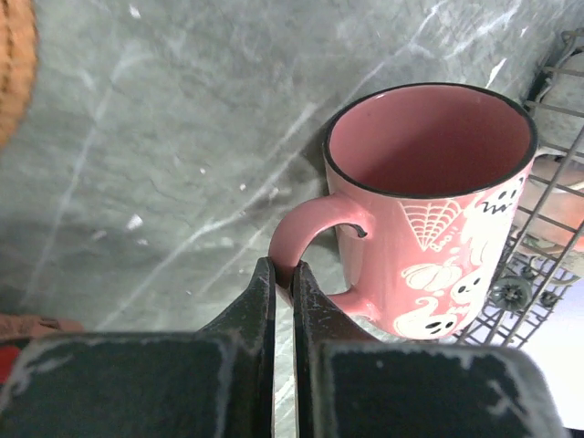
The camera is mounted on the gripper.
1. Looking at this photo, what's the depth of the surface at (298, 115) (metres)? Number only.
0.165
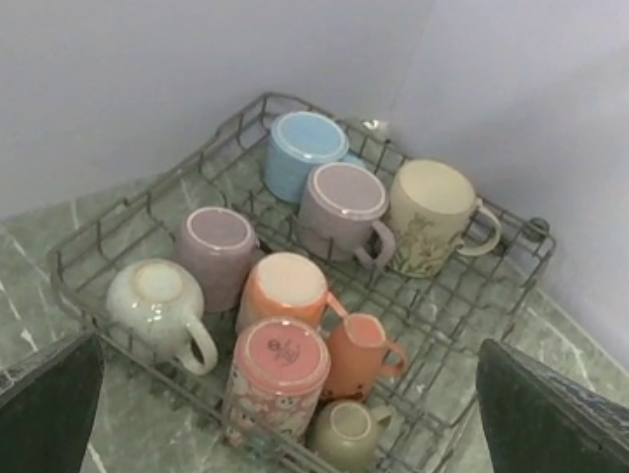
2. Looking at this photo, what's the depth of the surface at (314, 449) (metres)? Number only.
0.647
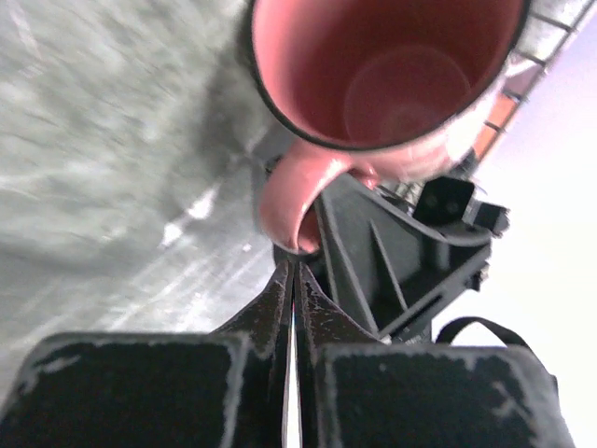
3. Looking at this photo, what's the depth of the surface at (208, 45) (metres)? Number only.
0.125
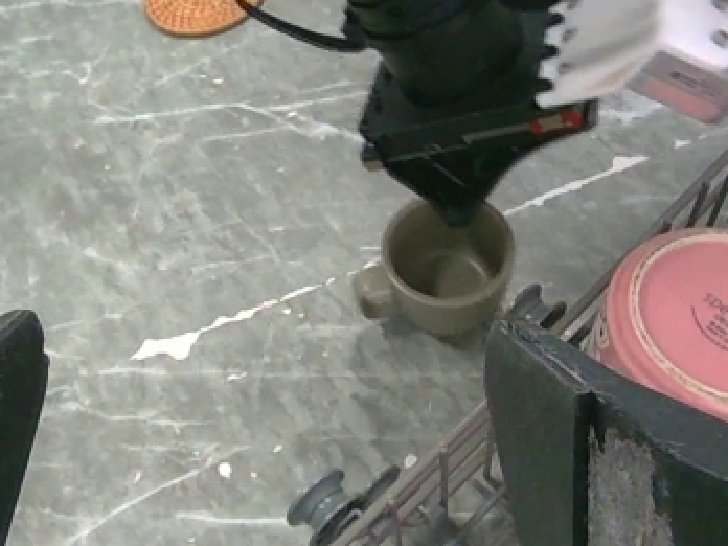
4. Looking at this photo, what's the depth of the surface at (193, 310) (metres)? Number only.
0.477
